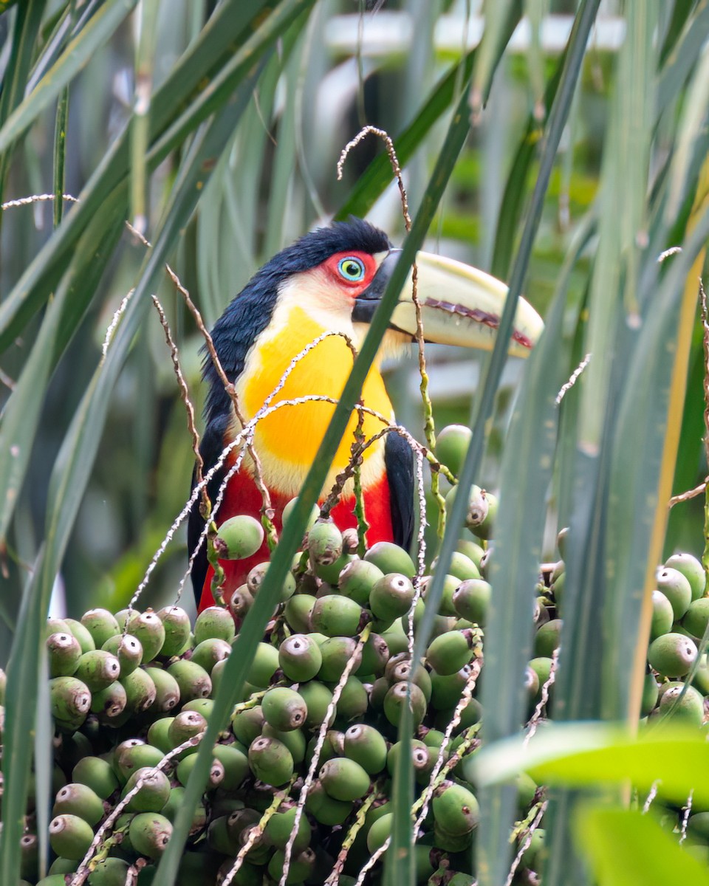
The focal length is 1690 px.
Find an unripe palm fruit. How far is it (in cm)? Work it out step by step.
Position in the image: (173, 630)
Opposite edges: (173, 655), (174, 606)
Size in pixels = sqrt((174 - 173)^2 + (655 - 606)^2) = 49 px
Actual size ≈ 1.7 cm
Distance = focal length * actual size / size in pixels = 1690 * 1.7 / 49 = 58.6 cm
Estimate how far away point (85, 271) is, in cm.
49.3
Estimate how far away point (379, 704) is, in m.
0.565
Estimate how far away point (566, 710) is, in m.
0.462
